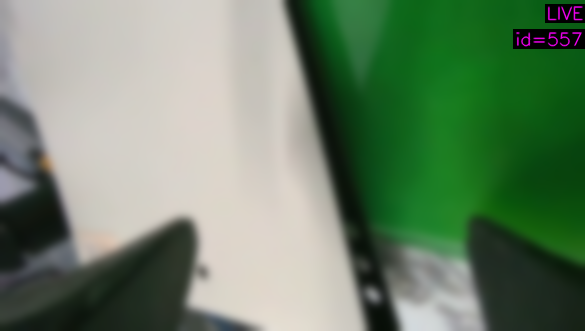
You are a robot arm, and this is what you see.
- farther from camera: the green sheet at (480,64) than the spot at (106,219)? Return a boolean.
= false
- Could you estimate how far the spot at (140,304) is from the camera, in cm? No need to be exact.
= 11
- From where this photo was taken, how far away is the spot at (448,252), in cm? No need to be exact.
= 17
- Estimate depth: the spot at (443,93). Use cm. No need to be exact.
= 15
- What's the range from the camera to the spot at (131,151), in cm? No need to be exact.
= 28
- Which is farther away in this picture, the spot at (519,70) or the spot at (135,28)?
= spot at (135,28)
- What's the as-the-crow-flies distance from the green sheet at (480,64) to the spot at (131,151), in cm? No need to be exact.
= 21
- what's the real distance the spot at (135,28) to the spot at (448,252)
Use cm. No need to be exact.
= 18
